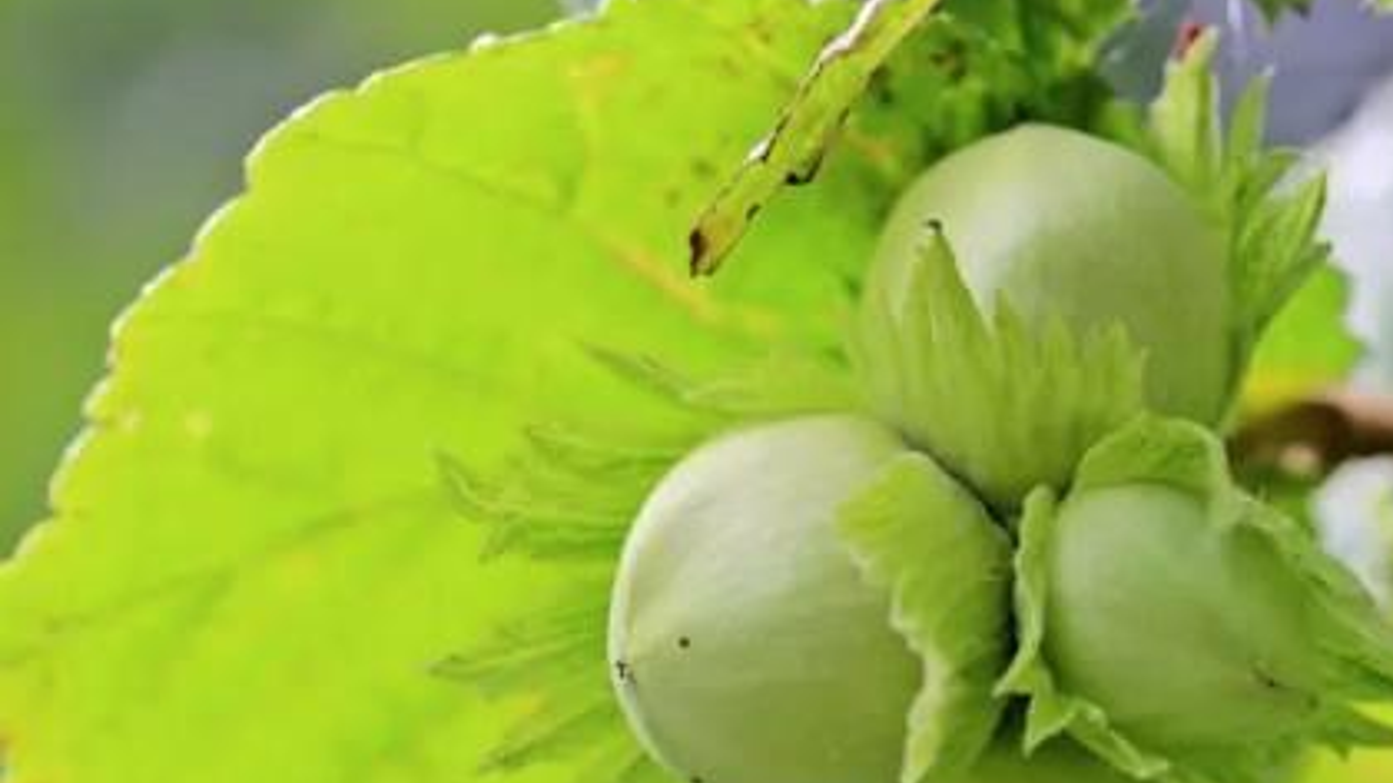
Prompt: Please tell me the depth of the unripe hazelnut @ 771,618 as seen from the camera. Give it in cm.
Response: 24.2 cm

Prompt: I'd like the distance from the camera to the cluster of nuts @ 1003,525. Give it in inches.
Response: 9.9 in

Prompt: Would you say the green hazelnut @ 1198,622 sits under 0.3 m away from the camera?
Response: yes

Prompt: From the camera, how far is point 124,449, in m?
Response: 0.285 m

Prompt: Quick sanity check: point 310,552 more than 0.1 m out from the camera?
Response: yes

